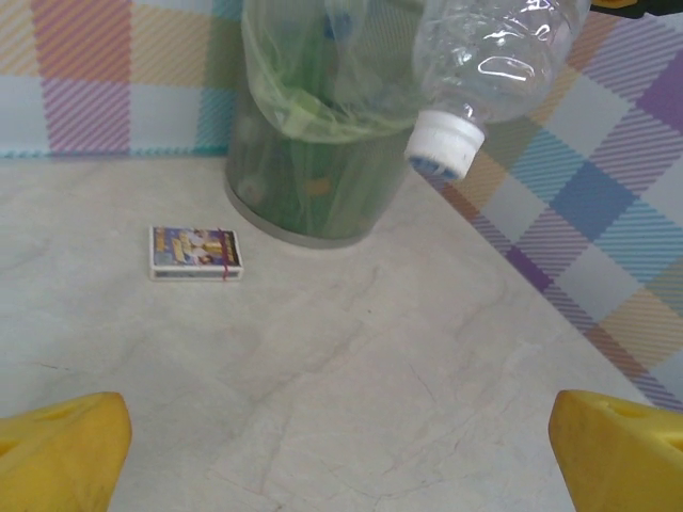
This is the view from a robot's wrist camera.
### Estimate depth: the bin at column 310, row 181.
44.0 centimeters from the camera.

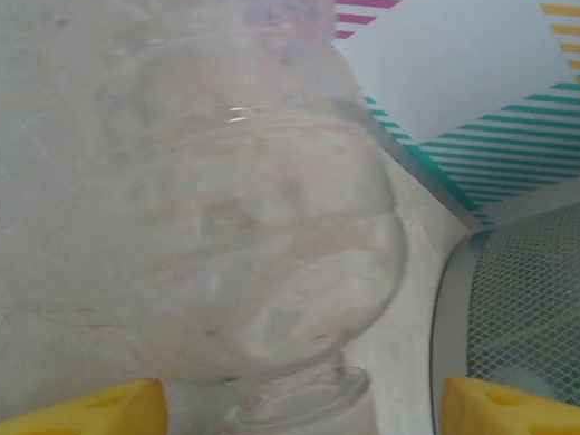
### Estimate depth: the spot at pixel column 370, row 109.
24.5 centimeters from the camera.

